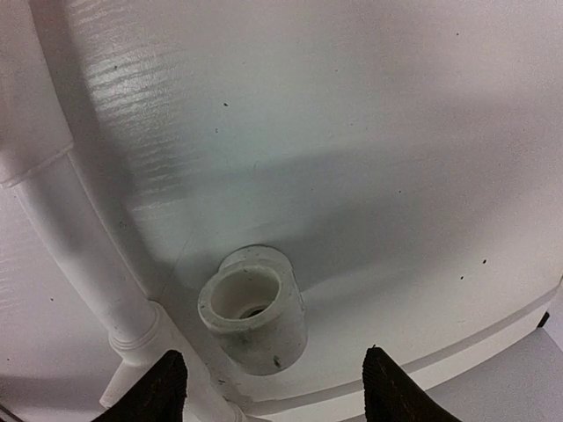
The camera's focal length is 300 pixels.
Still short of the small white cylindrical pipe fitting near [257, 285] after the jaws advance 4.7 cm straight ahead? Return a boolean.
False
Give me the in-plane correction for aiming the gripper at the small white cylindrical pipe fitting near [257, 285]. (in centimeters)
Left: 0.9 cm, then up: 1.5 cm.
